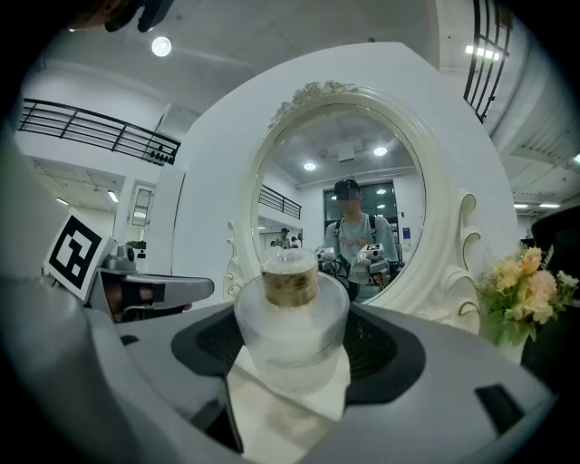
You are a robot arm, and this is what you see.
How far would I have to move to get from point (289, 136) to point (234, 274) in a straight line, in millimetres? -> 487
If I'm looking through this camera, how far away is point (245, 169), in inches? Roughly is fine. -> 17
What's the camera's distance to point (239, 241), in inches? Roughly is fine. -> 16
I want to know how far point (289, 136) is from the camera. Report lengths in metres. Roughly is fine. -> 0.40
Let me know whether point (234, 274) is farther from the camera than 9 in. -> yes
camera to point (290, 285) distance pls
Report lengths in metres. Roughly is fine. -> 0.06
